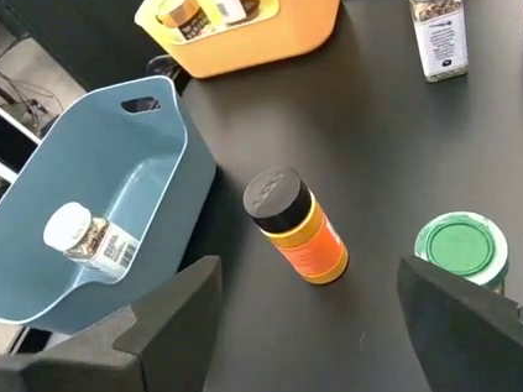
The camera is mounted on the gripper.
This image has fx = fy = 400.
Q: Numbering them 1 and 2 from the left in this photo, which gets number 1, the black lid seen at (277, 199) or the green-lidded spice jar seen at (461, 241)?
a) the black lid
b) the green-lidded spice jar
A: a) the black lid
Q: If the wrist camera rolled 180 degrees about its lens axis, on which side of the green-lidded spice jar would the black lid appear, left or right?
a) left
b) right
A: b) right
